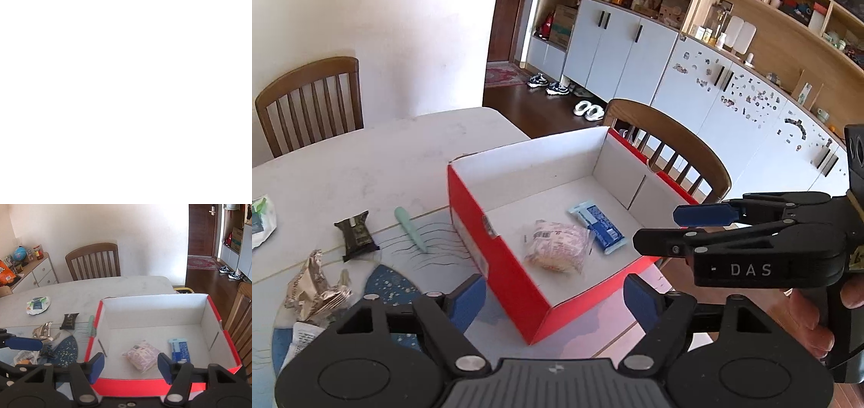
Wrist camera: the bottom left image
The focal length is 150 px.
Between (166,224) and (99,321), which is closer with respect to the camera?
(99,321)

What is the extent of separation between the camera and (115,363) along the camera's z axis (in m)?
0.349

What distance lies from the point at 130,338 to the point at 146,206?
1.125m

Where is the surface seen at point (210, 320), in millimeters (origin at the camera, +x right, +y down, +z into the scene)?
(209, 32, 326)

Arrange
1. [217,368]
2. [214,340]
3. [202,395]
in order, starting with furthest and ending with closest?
[214,340], [217,368], [202,395]

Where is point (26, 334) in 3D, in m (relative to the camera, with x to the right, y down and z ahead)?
(-0.380, 0.097, 0.464)

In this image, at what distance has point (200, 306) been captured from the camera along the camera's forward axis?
14.40 inches

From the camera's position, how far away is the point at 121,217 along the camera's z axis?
1094 millimetres

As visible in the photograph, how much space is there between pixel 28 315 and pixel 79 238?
91.3 centimetres

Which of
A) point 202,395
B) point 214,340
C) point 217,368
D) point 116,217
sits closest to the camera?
point 202,395

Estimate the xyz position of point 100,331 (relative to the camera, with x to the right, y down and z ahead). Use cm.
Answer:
(-5.7, 5.7, 32.5)

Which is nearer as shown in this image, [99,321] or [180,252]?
[99,321]

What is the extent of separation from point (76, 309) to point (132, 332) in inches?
9.68

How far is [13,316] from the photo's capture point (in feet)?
1.859

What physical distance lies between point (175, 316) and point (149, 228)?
1038 mm

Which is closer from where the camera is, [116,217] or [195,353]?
[195,353]

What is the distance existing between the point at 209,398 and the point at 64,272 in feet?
5.204

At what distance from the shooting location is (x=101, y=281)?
2.273 feet

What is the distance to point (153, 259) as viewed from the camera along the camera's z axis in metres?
1.346

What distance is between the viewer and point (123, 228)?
3.790 ft

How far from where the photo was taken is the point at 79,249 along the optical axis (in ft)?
3.888

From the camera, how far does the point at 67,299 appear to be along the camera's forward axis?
2.010 feet

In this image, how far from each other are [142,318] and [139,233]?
102.6 cm
